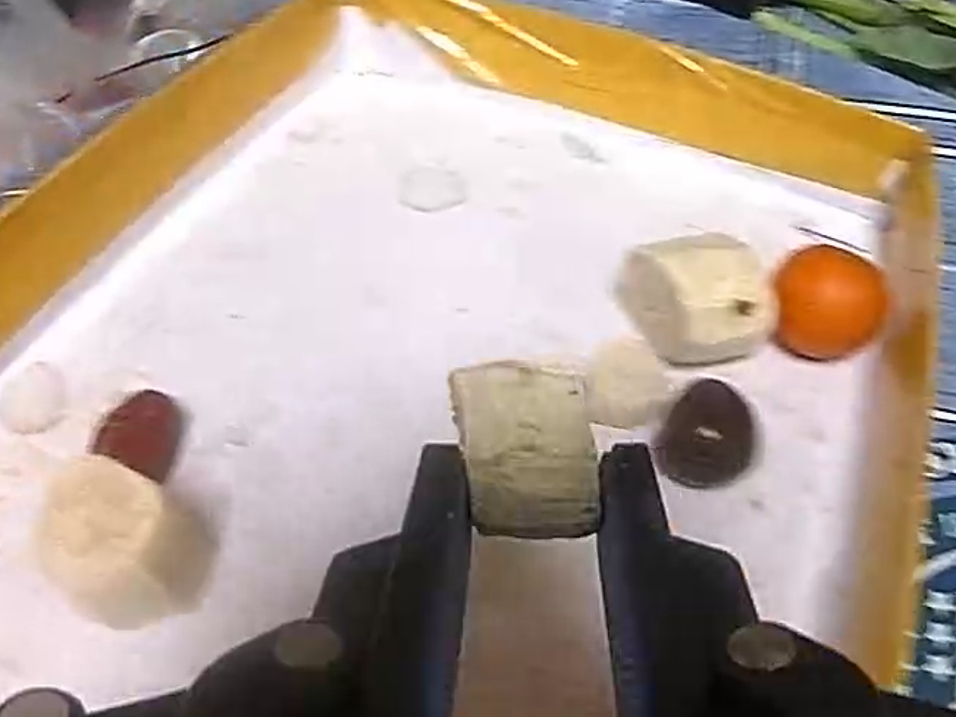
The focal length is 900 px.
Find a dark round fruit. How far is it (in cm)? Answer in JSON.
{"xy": [710, 434], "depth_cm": 21.2}
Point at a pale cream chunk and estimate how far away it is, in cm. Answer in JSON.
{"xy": [526, 463], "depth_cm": 11.1}
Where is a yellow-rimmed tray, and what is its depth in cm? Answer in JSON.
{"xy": [306, 199], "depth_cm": 29.1}
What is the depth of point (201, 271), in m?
0.26
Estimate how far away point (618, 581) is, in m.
0.09
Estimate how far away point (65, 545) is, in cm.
15.4
